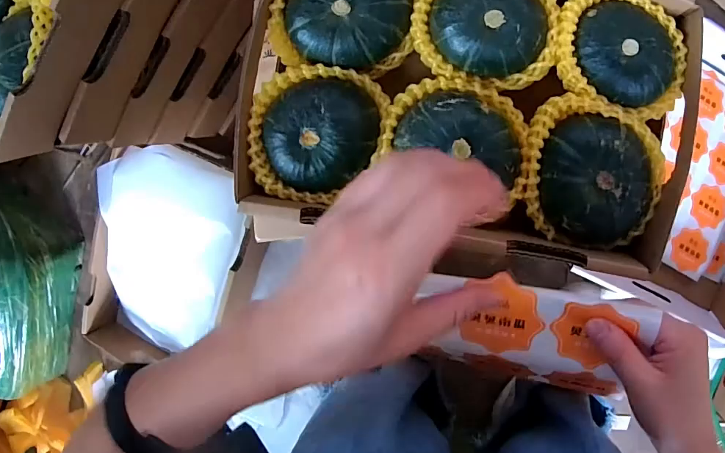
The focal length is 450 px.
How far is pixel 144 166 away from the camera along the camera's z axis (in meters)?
0.57

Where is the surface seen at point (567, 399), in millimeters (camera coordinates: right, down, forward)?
(161, 134, 311)

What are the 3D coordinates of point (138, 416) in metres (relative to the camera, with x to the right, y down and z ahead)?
(-0.136, 0.103, 0.226)

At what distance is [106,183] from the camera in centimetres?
57.2

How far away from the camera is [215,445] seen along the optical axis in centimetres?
27.0

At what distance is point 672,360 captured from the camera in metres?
0.21

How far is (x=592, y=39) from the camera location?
0.27 m

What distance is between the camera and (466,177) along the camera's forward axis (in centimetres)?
20.4

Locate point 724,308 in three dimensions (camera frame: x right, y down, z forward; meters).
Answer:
(0.513, 0.093, 0.486)

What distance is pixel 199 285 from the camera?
63.2 centimetres

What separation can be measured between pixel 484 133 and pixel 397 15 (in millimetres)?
107

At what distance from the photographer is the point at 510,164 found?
29.5 centimetres

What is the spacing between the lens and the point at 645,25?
24.9 cm

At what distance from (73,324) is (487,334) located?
80.2 centimetres

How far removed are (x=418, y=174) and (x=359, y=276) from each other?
0.05m
